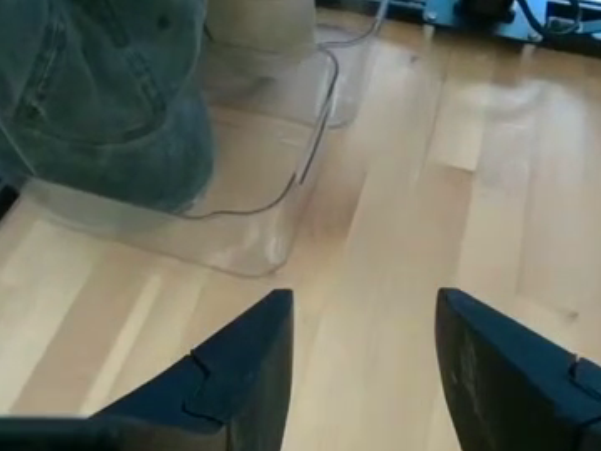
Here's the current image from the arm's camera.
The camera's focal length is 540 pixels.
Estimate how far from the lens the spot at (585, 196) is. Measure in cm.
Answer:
It's roughly 46.4 cm from the lens.
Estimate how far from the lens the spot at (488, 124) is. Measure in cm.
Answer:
It's roughly 51.5 cm from the lens.
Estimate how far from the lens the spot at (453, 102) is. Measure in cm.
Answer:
It's roughly 53.2 cm from the lens.
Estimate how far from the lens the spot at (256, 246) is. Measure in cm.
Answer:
It's roughly 44.7 cm from the lens.
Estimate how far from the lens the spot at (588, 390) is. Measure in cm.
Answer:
It's roughly 6.3 cm from the lens.
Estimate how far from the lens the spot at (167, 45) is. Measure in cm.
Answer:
It's roughly 38.0 cm from the lens.
